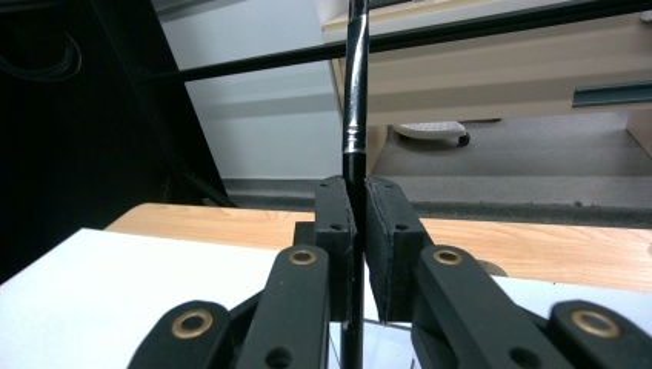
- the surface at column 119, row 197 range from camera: 1.34 meters.
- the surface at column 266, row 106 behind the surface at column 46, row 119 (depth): 0.34 meters.
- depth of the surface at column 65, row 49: 1.17 meters.
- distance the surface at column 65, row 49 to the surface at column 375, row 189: 1.50 meters.
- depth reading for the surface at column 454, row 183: 1.44 meters.
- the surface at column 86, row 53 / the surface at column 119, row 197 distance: 0.55 meters.
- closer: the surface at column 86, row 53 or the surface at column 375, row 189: The surface at column 375, row 189.
